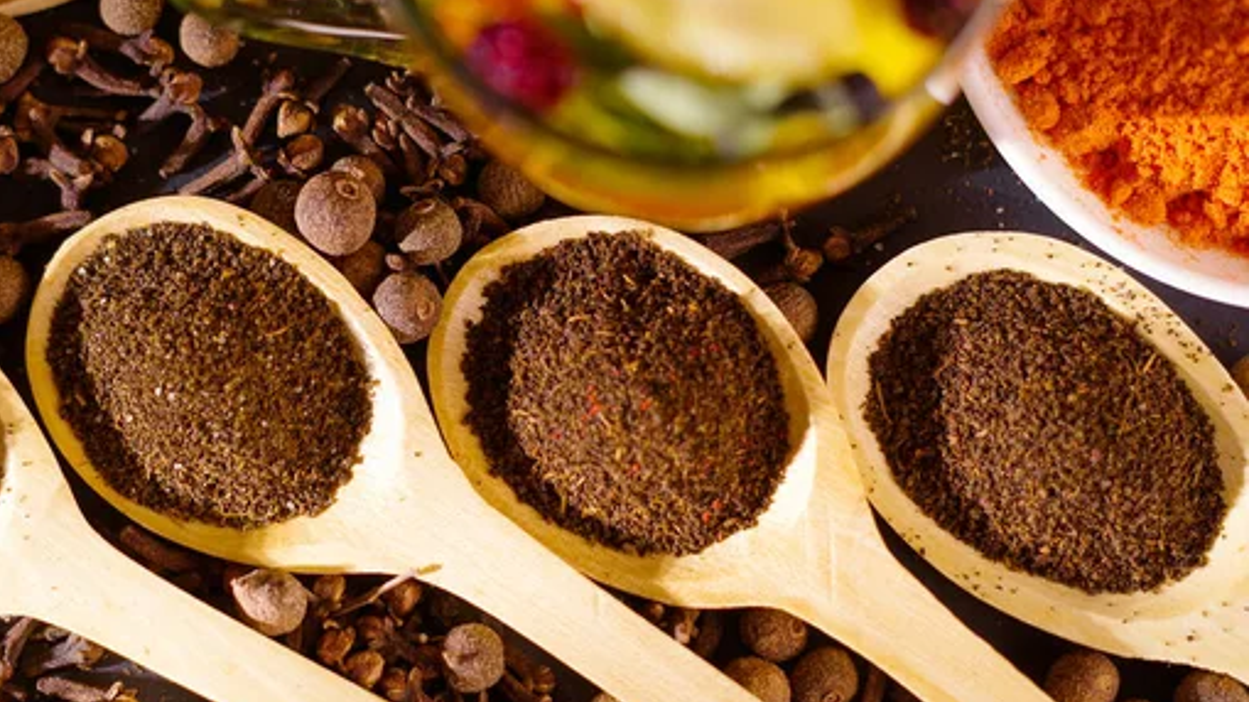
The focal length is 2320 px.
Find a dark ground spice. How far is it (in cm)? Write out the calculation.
Position in the image: (1046, 433)
Edge pixels: (891, 327), (1208, 548)
Size in pixels = √((1208 - 891)² + (548 - 327)²) = 386 px
Physical size ≈ 4.6 cm
Depth = focal length · physical size / size in pixels = 2320 · 4.6 / 386 = 27.6 cm
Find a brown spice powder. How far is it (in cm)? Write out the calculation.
Position in the image: (209, 376)
Edge pixels: (72, 276), (347, 479)
Size in pixels = √((347 - 72)² + (479 - 276)²) = 342 px
Physical size ≈ 3.9 cm
Depth = focal length · physical size / size in pixels = 2320 · 3.9 / 342 = 26.5 cm
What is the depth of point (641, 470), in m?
0.267
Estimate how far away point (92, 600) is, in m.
0.266
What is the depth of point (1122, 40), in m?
0.260
